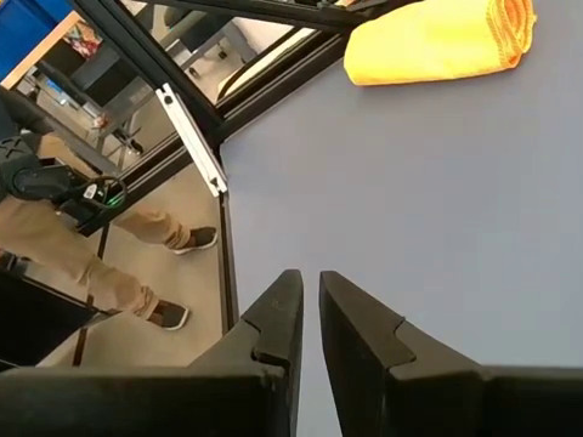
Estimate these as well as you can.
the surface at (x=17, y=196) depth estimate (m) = 0.5
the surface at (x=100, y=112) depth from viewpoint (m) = 3.2
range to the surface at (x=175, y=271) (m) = 2.2
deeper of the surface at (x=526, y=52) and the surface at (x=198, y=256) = surface at (x=198, y=256)
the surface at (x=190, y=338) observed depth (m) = 1.8
